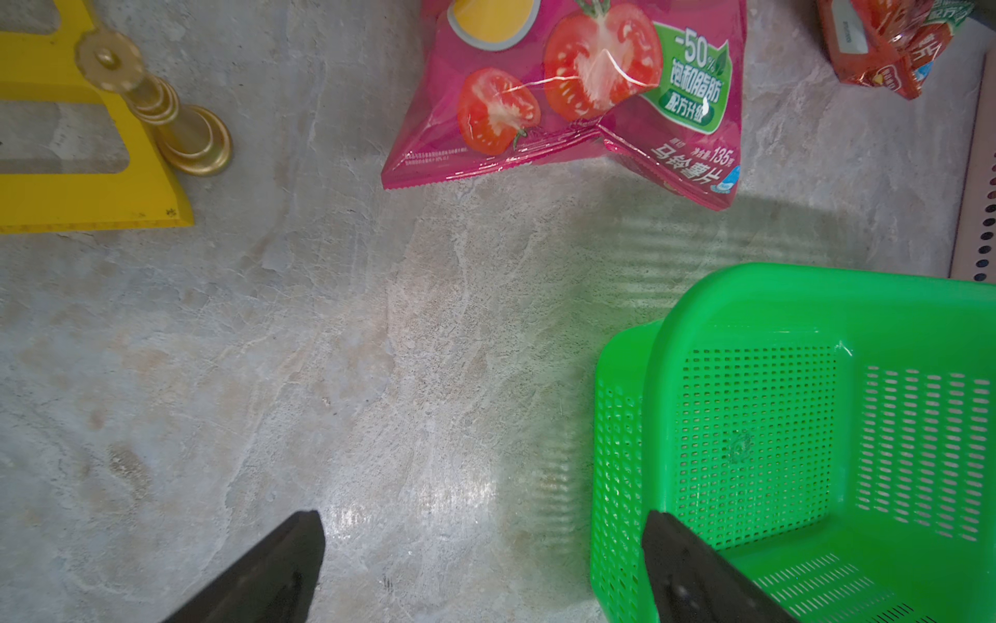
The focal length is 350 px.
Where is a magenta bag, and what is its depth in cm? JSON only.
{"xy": [551, 81], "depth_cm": 14.8}
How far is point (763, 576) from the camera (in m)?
0.288
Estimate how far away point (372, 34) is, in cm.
19.9
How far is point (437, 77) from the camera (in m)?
0.148
